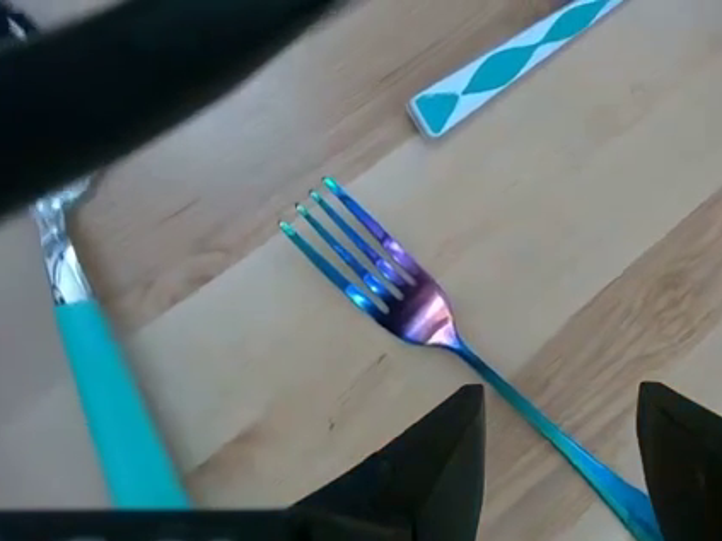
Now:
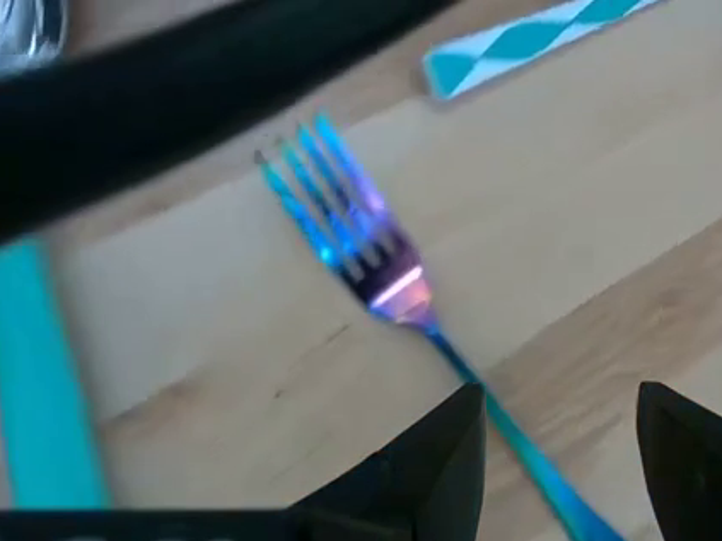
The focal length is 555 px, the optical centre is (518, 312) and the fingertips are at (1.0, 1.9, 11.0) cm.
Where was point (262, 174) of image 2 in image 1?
[285, 238]
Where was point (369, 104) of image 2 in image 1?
[370, 155]
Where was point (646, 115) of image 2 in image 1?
[624, 114]
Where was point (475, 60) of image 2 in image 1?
[458, 95]
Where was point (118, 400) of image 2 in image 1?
[195, 454]
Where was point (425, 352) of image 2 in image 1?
[456, 367]
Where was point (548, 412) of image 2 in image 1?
[577, 403]
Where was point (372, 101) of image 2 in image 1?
[372, 151]
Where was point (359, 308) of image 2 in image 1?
[391, 337]
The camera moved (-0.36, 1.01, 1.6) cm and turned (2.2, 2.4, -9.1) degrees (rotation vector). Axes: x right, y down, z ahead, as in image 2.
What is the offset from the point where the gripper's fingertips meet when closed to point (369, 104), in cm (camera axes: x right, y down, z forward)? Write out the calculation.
Same point in image 1: (370, 155)
Lens distortion: small
Corrected for the turn = (370, 155) rotated by (-2.2, -2.4, 9.1) degrees = (372, 153)
Disparity in y = 153 - 104 = 49 px
Pixels from centre = 153 - 312 = -159 px
Depth = (focal length × move down - pixels from centre × move ahead) / disparity = (555 × 1.01 - (-159) × 1.6) / 49 = (560.55 - (-254.4)) / 49 = 814.95 / 49 = 16.6 cm
Right of the camera = (x - centre x) × depth / focal length = (369 - 518) × 16.6 / 555 = -4.5 cm
Down from the camera = (y - centre y) × depth / focal length = (104 - 312) × 16.6 / 555 = -6.2 cm
From the fingertips = (right, down, depth) - fingertips = (-4.5, -6.2, 16.6) - (1.0, 1.9, 11.0) = (-5.5, -8.1, 5.6) cm
Between the fingers? no
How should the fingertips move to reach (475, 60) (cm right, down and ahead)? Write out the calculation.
Same point in image 1: (458, 95)
Lens distortion: small
Corrected for the turn = (458, 95) rotated by (-2.2, -2.4, 9.1) degrees = (469, 110)
Disparity in y = 110 - 60 = 50 px
Pixels from centre = 110 - 312 = -202 px
Depth = (focal length × move down - pixels from centre × move ahead) / disparity = (555 × 1.01 - (-202) × 1.6) / 50 = (560.55 - (-323.2)) / 50 = 883.75 / 50 = 17.7 cm
Right of the camera = (x - centre x) × depth / focal length = (475 - 518) × 17.7 / 555 = -1.4 cm
Down from the camera = (y - centre y) × depth / focal length = (60 - 312) × 17.7 / 555 = -8.0 cm
From the fingertips = (right, down, depth) - fingertips = (-1.4, -8.0, 17.7) - (1.0, 1.9, 11.0) = (-2.4, -9.9, 6.7) cm
Between the fingers? no
